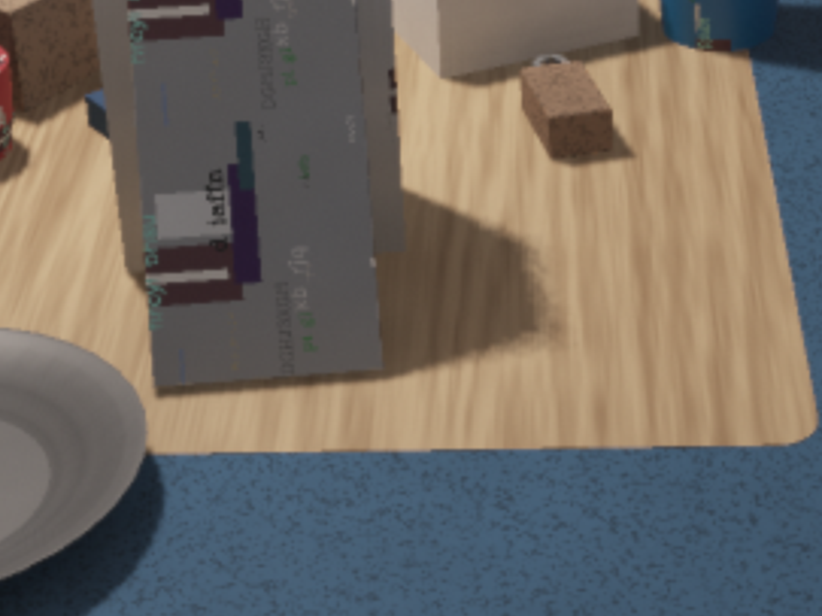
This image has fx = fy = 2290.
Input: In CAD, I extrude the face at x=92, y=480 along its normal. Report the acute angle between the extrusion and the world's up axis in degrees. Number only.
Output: 24
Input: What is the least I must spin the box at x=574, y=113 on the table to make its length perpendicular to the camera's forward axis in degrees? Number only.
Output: 78
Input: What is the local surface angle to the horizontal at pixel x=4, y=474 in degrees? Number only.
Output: 0
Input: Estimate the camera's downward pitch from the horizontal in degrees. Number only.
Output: 32
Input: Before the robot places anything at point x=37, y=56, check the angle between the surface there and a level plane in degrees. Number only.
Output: 90
